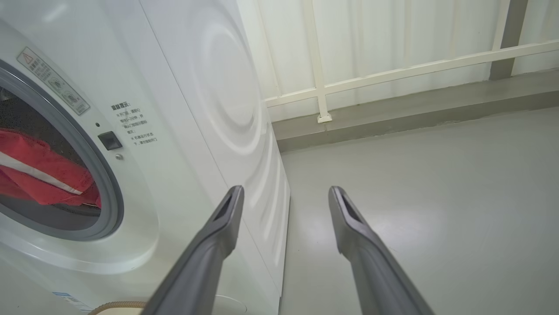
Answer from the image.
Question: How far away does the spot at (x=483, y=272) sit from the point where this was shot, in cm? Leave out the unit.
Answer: 44.2

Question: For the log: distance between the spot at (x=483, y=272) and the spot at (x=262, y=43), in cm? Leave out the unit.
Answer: 108.8

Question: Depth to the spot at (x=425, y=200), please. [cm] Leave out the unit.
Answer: 64.2

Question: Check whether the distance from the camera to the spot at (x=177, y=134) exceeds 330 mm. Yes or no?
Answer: no

